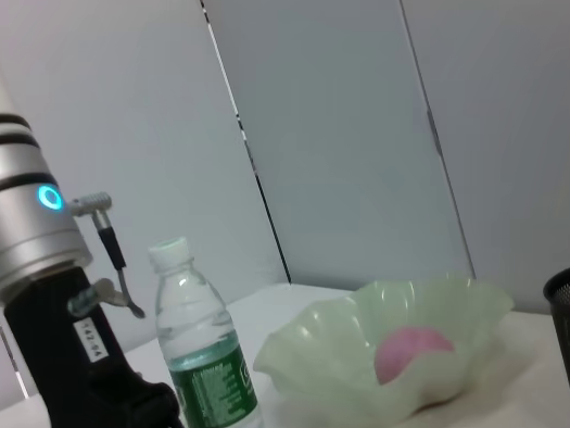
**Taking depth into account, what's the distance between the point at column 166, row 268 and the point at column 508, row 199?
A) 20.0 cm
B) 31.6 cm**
B

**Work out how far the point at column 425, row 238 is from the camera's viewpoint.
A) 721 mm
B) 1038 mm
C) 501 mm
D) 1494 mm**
A

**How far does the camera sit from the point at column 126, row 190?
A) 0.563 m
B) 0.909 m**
B

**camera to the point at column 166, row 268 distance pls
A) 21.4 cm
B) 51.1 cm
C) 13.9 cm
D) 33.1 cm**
B

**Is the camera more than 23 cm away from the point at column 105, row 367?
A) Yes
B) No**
A

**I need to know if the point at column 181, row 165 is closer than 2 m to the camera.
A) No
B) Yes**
B

